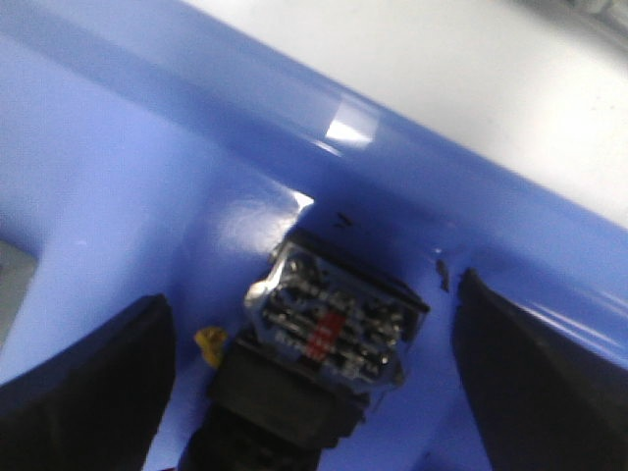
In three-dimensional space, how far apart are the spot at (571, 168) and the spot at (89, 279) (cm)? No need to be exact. approx. 13 cm
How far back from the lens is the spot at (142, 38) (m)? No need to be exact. approx. 0.10 m
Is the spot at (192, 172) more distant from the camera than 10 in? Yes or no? no
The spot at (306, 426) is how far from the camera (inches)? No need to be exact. approx. 4 in
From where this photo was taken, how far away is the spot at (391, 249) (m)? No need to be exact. approx. 0.13 m
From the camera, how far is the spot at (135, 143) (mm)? approx. 130 mm
